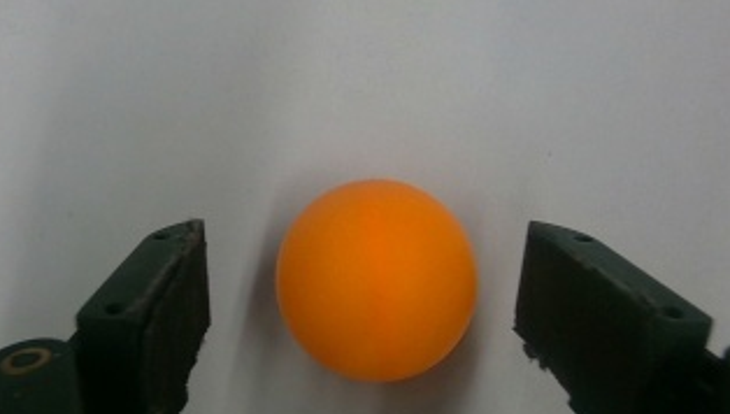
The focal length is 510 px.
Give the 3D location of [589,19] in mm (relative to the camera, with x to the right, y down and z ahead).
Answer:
(60, -50, 142)

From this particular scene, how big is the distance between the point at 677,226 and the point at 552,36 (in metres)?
0.06

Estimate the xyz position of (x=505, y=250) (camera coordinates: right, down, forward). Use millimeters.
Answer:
(36, 11, 133)

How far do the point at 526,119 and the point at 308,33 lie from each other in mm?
64

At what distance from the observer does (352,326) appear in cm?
9.4

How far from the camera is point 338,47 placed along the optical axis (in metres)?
0.14

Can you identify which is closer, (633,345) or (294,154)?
(633,345)

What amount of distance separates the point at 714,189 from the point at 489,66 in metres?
0.06

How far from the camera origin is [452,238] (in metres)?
0.10

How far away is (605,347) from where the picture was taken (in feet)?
0.25

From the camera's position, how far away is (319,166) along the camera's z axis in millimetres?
138

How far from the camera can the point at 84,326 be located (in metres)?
0.06

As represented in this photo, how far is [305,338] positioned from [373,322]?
0.01 m

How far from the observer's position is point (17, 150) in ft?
0.46

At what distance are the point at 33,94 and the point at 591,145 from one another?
0.522 ft

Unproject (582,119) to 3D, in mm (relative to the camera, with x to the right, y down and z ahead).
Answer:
(56, -23, 138)

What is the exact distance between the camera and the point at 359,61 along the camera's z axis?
14.2 cm

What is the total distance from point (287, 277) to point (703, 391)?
0.07 metres

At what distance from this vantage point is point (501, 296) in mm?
131

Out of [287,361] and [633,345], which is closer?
[633,345]
